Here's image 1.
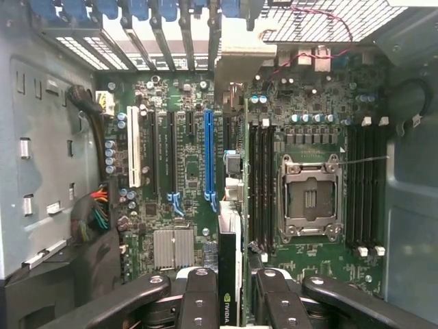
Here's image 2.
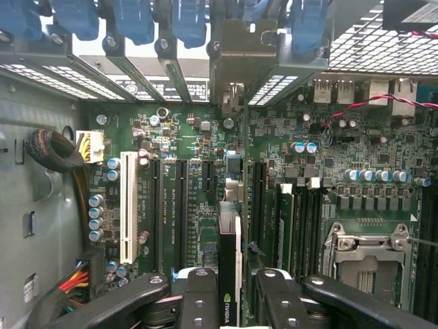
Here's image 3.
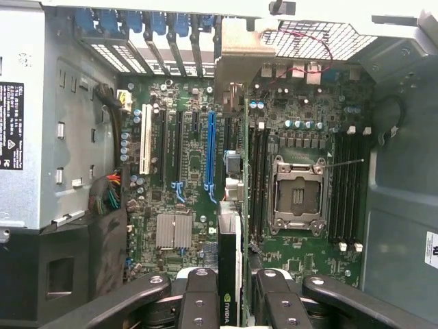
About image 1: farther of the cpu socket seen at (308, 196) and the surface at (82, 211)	the cpu socket seen at (308, 196)
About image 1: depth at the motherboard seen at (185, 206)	0.305 m
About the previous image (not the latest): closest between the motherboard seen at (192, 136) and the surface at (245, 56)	the surface at (245, 56)
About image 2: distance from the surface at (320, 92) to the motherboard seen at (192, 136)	0.104 m
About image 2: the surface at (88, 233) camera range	0.213 m
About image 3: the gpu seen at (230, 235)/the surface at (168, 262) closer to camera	the gpu seen at (230, 235)
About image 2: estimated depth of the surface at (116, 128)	0.212 m
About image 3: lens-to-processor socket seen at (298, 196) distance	0.347 m
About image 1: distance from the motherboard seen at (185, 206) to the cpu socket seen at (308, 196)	0.141 m
